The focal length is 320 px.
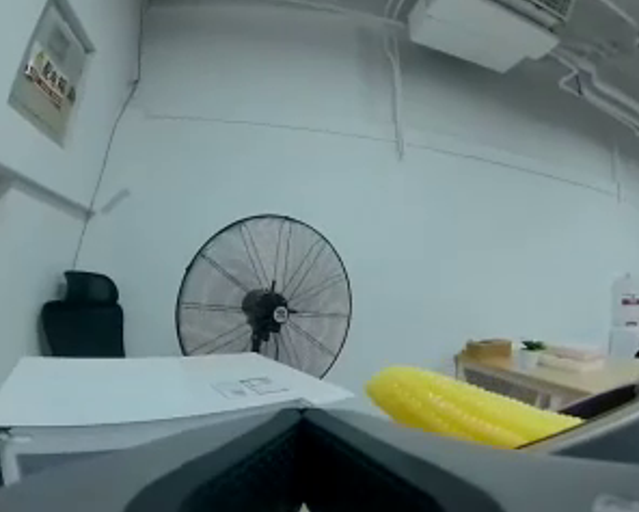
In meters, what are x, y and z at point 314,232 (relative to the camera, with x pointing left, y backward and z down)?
(0.022, -1.374, -0.101)

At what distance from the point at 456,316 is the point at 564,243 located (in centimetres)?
128.2

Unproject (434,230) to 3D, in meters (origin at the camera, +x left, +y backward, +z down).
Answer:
(-0.760, -2.092, -0.169)

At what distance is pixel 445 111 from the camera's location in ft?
7.24

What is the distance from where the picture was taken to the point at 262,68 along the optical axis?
189.3cm

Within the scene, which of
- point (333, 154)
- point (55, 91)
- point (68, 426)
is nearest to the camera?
point (68, 426)

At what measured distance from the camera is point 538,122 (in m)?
2.46

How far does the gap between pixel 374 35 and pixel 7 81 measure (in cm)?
224.6

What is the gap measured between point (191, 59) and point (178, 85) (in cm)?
20.7

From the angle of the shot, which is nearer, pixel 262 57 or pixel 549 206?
pixel 262 57

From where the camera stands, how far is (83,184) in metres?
1.35

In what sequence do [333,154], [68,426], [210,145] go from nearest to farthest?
[68,426] < [210,145] < [333,154]

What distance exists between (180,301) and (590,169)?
356.3 cm

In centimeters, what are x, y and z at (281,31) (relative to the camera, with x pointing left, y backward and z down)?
(23.5, -193.7, -152.6)

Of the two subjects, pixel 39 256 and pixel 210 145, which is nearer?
pixel 39 256

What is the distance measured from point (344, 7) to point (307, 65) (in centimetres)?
54.3

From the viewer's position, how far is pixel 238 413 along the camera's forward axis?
13.47 inches

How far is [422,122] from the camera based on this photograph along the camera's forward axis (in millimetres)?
2146

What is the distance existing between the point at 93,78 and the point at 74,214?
0.69 m

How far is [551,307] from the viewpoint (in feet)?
7.61

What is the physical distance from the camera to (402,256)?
6.618ft

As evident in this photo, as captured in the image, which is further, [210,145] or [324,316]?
[210,145]

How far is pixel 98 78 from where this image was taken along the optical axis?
1308mm
